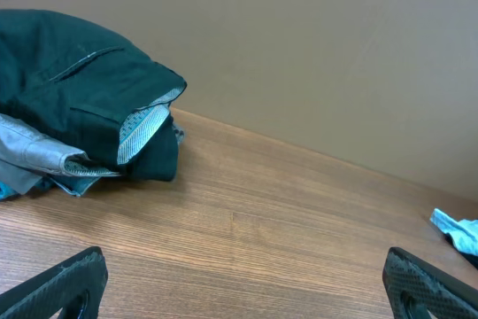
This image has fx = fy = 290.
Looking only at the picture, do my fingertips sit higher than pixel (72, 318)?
Yes
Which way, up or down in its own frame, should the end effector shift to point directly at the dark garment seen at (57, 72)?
Up
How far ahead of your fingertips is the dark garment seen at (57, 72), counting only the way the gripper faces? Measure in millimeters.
243 millimeters
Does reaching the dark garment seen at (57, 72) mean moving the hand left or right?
Left
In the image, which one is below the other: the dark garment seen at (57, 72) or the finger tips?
The finger tips
